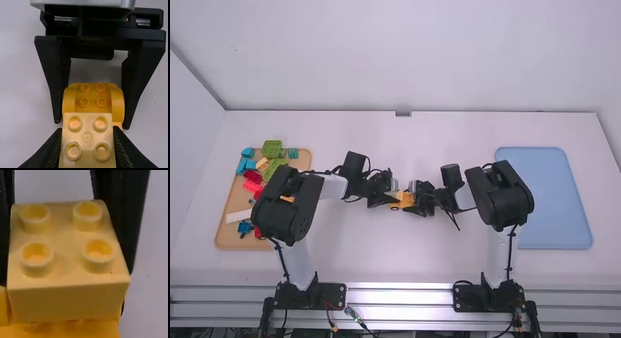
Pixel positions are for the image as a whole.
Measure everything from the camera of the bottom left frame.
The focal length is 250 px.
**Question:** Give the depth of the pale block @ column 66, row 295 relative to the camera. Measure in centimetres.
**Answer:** approx. 7.1 centimetres

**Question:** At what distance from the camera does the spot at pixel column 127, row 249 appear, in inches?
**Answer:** approx. 3.1 inches

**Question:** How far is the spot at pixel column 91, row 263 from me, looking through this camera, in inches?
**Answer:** approx. 2.7 inches

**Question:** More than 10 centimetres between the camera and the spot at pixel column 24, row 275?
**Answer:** no

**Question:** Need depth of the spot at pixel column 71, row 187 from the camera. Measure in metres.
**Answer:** approx. 0.197 metres

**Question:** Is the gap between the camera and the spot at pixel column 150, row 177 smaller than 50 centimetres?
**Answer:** yes

